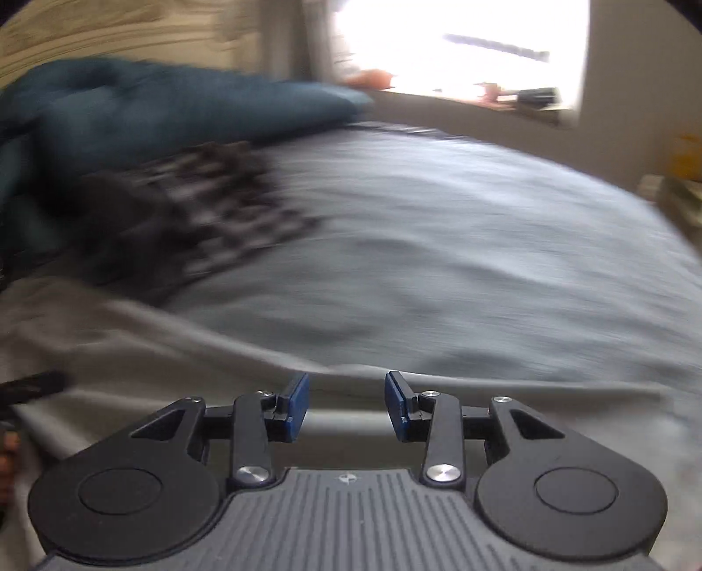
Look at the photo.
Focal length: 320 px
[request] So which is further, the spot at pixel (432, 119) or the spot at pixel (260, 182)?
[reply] spot at pixel (432, 119)
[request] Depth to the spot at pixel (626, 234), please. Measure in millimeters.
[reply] 529
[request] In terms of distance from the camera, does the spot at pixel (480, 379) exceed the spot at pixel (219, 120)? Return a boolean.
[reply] false
